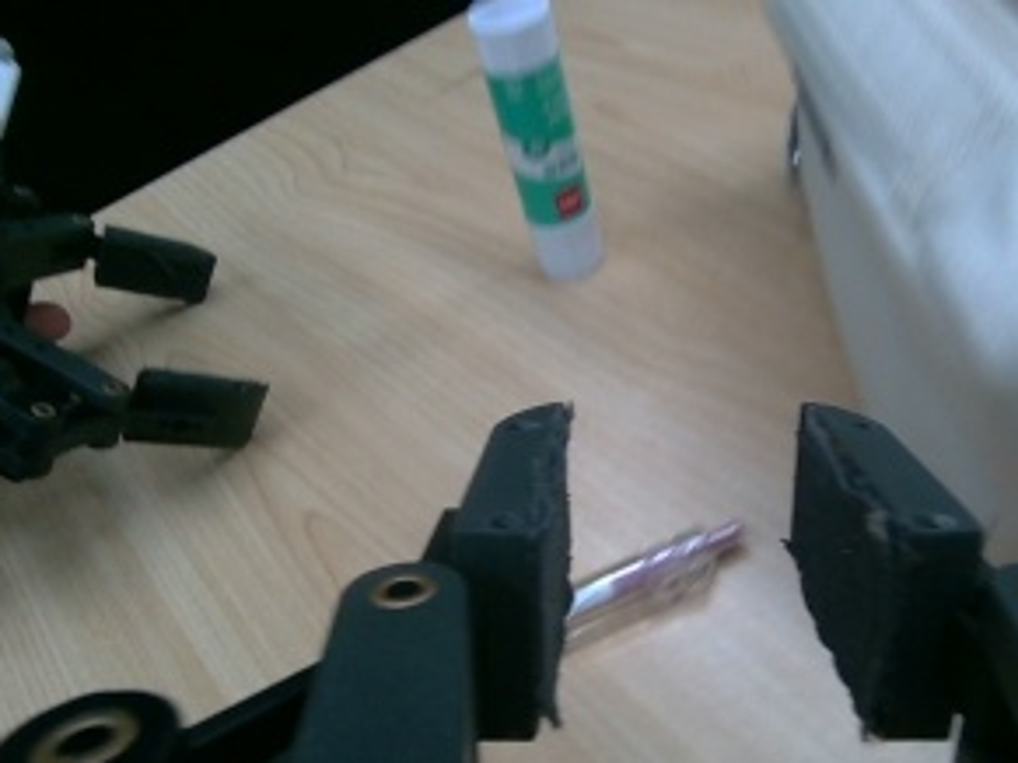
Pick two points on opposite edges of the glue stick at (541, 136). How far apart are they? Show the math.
Physical size ≈ 2.4 cm
Edges: (505, 146), (577, 128)
Size in pixels = √((577 - 505)² + (146 - 128)²) = 74 px
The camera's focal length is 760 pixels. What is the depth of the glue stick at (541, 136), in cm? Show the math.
Depth = focal length × physical size / size in pixels = 760 × 2.4 / 74 = 24.6 cm
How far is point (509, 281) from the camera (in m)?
0.295
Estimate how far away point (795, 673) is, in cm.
18.3
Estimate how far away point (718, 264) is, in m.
0.282
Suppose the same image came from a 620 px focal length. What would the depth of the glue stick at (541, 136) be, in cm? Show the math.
Depth = focal length × physical size / size in pixels = 620 × 2.4 / 74 = 20.1 cm
